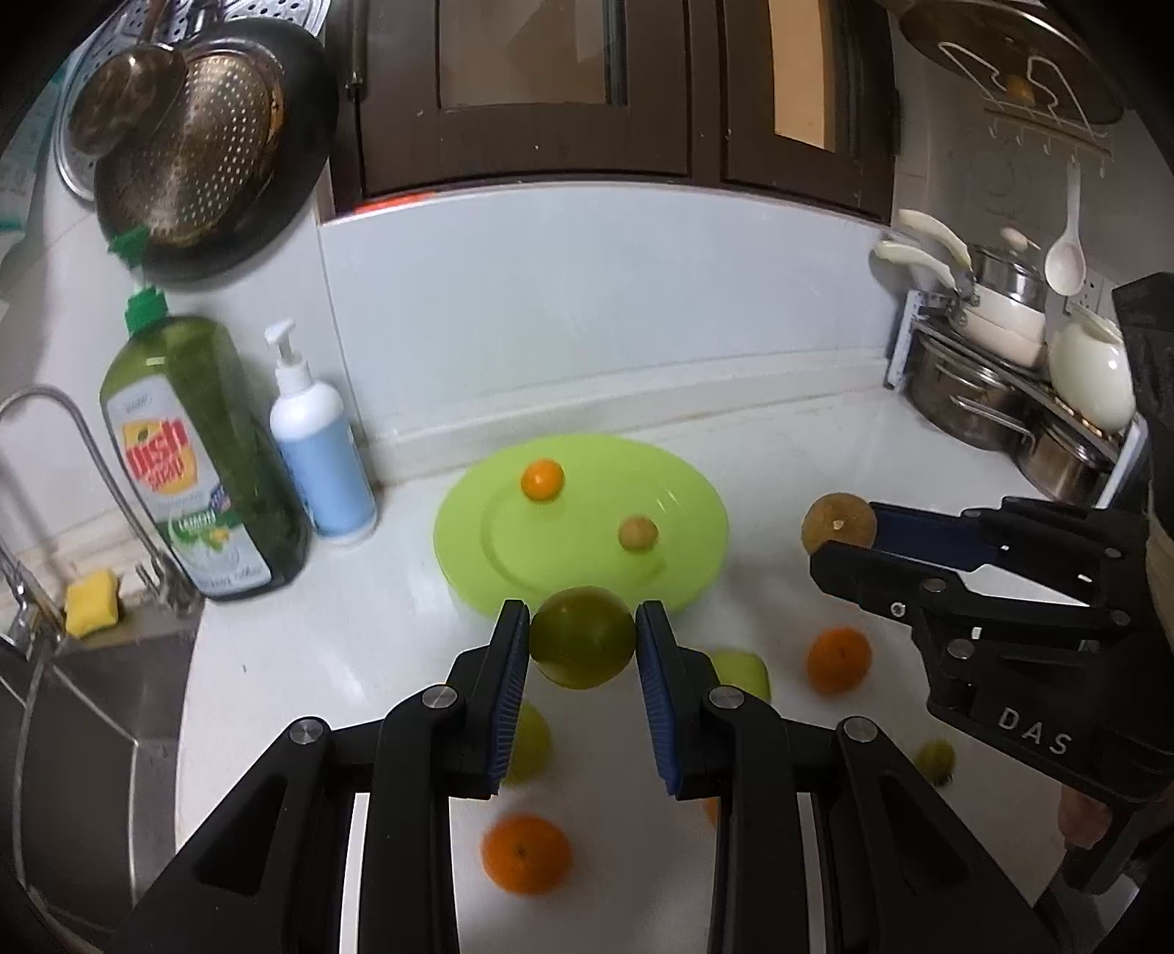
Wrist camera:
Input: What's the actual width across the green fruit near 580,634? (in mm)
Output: 27 mm.
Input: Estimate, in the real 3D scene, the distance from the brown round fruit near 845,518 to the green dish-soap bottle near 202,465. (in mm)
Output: 348 mm.
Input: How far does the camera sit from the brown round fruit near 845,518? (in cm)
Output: 13.5 cm.
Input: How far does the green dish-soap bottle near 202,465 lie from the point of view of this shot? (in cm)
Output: 21.6 cm.
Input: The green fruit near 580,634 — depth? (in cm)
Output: 10.8 cm.
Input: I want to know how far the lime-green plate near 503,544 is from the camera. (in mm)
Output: 332 mm.
